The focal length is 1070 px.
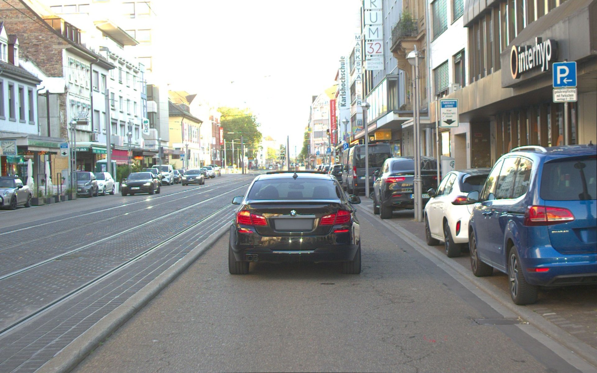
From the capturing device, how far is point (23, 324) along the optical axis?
408 inches

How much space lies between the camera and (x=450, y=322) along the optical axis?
10843 millimetres

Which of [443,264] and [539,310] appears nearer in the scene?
[539,310]

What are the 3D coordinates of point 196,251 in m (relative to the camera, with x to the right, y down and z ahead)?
(-1.73, 1.19, 18.44)

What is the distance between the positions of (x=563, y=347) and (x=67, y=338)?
14.2ft

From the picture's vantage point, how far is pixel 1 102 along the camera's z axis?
58.0 metres

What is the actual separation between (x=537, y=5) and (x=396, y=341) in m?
21.9

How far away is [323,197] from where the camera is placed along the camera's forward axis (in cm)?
1416

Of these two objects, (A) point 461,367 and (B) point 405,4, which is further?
(B) point 405,4

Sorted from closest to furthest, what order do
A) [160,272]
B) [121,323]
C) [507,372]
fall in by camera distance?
[507,372]
[121,323]
[160,272]

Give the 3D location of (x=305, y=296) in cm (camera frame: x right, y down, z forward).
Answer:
(11, 136, 1286)

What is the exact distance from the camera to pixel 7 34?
6274 cm

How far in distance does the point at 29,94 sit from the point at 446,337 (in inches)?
2233

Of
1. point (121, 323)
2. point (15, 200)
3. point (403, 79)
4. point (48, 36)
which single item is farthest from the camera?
point (48, 36)

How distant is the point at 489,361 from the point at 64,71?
233 feet

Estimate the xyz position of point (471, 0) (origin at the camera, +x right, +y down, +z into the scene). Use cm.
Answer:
(701, -728, 4276)

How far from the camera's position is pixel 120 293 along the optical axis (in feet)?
41.4

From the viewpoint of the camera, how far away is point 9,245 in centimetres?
2131

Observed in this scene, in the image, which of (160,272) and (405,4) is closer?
(160,272)

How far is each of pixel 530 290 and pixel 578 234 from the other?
0.85m

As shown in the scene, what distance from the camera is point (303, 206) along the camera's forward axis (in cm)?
1403

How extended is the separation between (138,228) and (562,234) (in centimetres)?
1661

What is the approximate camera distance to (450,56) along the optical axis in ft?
158
